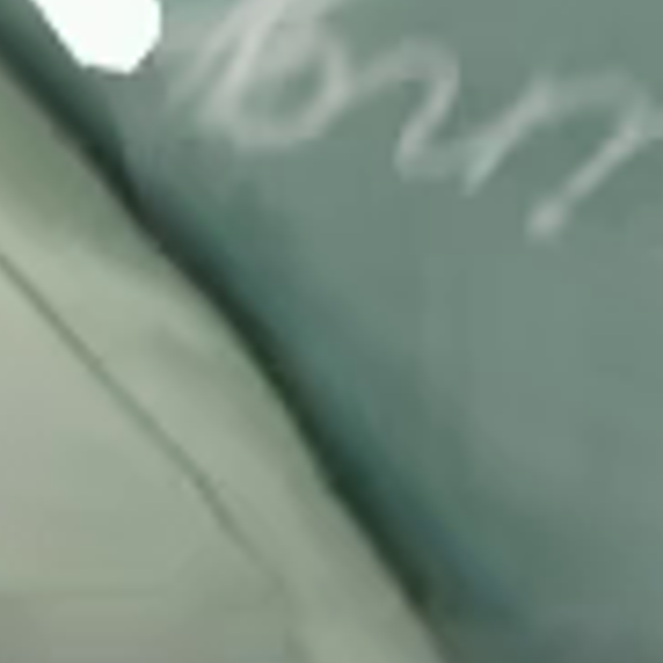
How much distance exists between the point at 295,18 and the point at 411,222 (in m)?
0.030

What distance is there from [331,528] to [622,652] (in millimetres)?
49

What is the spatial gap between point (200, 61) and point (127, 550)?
0.106 m

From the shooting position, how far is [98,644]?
304mm

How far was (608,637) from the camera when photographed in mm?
254

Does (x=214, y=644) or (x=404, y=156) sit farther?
(x=214, y=644)

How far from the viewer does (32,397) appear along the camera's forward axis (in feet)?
0.857

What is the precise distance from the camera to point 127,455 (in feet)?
0.858

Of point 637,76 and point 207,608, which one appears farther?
point 207,608

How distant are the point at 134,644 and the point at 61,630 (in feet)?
0.050

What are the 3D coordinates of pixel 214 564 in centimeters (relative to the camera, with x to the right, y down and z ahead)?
(-1.9, 3.9, 27.6)

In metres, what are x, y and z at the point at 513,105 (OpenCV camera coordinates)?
(0.021, -0.025, 0.192)

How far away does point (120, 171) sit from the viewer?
22.2 cm

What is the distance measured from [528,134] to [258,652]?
0.130 meters

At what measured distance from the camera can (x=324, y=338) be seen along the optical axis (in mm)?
230

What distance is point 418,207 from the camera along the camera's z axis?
20.7cm

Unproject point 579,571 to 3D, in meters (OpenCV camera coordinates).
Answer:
(0.037, 0.036, 0.246)

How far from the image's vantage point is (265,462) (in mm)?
249

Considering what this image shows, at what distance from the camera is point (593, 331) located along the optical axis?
211 millimetres
